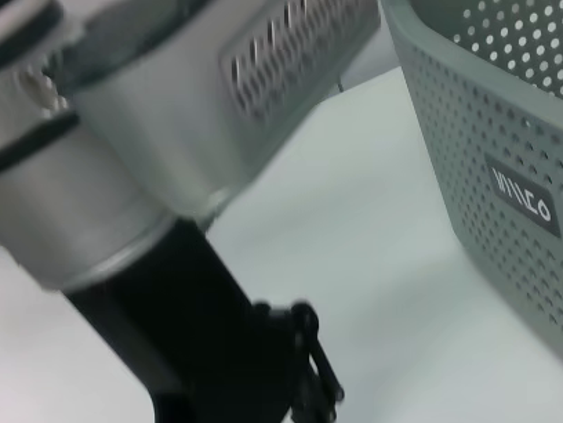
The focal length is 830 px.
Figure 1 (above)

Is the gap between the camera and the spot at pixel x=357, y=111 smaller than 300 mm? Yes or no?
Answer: no
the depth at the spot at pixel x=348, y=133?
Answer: The spot at pixel x=348, y=133 has a depth from the camera of 681 mm.
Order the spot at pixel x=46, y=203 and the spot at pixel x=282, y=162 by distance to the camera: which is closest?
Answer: The spot at pixel x=46, y=203 and the spot at pixel x=282, y=162 differ in depth, and the closer of them is the spot at pixel x=46, y=203.
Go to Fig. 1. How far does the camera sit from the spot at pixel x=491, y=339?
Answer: The spot at pixel x=491, y=339 is at a depth of 419 mm.
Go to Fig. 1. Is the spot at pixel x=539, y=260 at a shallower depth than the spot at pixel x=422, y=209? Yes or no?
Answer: yes
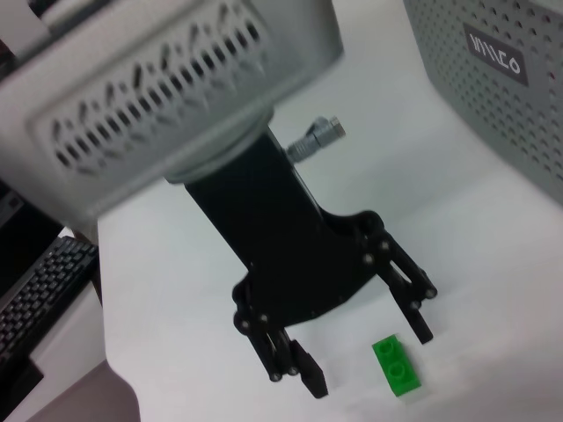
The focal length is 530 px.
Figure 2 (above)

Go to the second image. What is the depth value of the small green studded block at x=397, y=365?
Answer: Judging by eye, the small green studded block at x=397, y=365 is 305 mm from the camera.
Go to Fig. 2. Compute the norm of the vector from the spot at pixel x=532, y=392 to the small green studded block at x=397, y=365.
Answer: The Euclidean distance from the spot at pixel x=532, y=392 to the small green studded block at x=397, y=365 measures 70 mm.
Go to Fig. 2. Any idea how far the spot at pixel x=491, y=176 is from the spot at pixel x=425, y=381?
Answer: Between the spot at pixel x=491, y=176 and the spot at pixel x=425, y=381, the distance is 152 mm.
